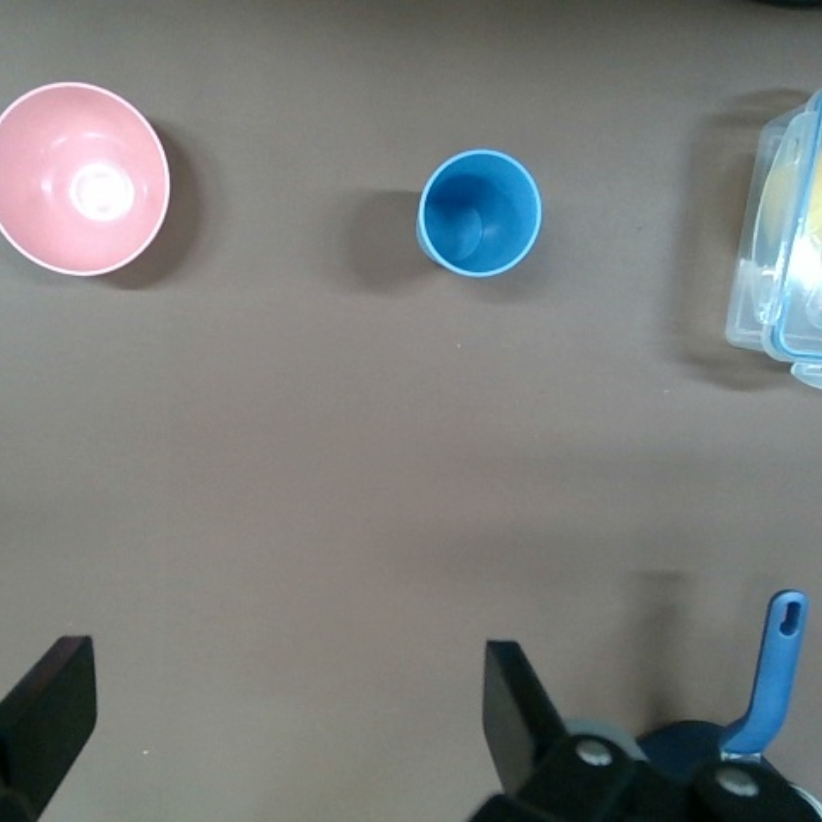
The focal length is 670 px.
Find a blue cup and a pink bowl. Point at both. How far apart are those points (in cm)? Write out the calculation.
Blue cup: at (478, 223), depth ≈ 54.5 cm
Pink bowl: at (74, 166), depth ≈ 51.7 cm
Difference across the image ≈ 32.5 cm
Depth difference = 54.5 − 51.7 = 2.8 cm
Straight-line distance = √(difference across the image² + depth difference²) = √(32.5² + 2.8²) = 32.6 cm
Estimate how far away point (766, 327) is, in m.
0.513
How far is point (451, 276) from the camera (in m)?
0.560
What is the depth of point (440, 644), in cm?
61.8
